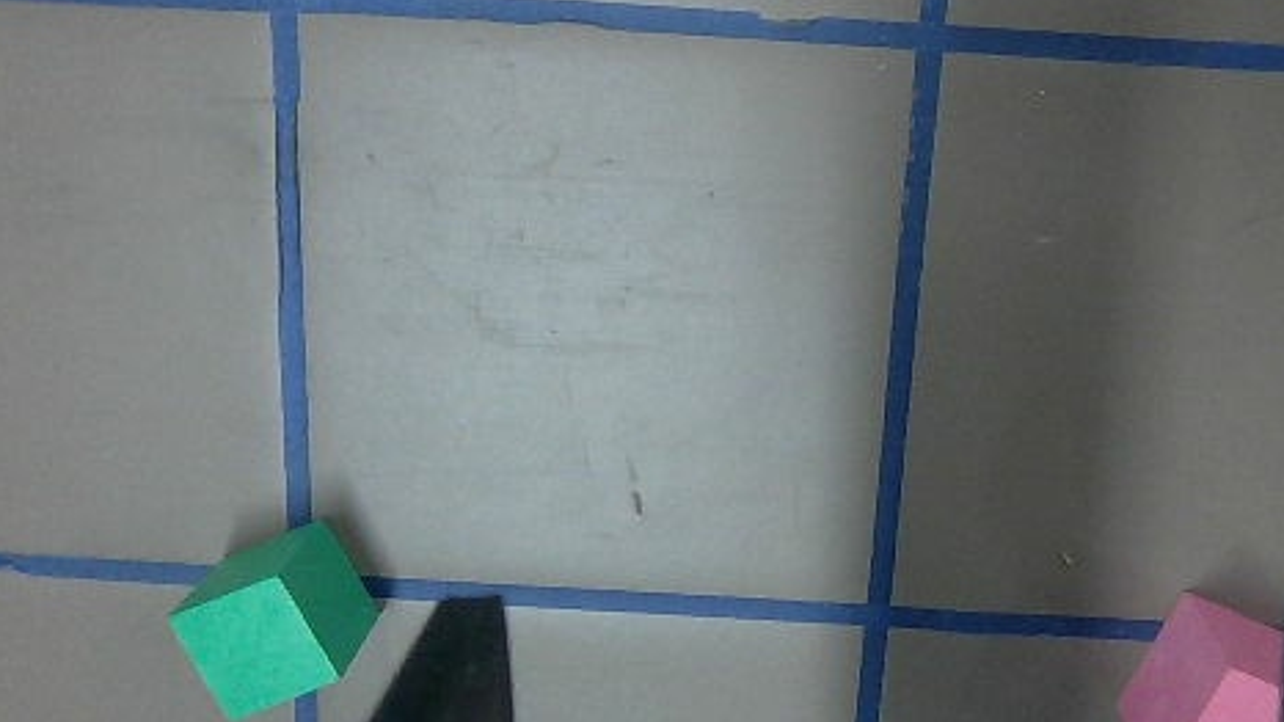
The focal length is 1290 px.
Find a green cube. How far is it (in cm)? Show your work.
Pixel: (274, 624)
Endpoints: (237, 556), (317, 688)
Apparent span = sqrt((317 - 237)^2 + (688 - 556)^2) = 154 px
Real span ≈ 6.2 cm
Distance = focal length * real span / apparent span = 1290 * 6.2 / 154 = 51.9 cm
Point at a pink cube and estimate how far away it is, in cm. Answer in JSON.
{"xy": [1199, 706], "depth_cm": 48.3}
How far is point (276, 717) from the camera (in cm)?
55.1
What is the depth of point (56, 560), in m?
0.533
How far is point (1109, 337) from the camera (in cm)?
50.6
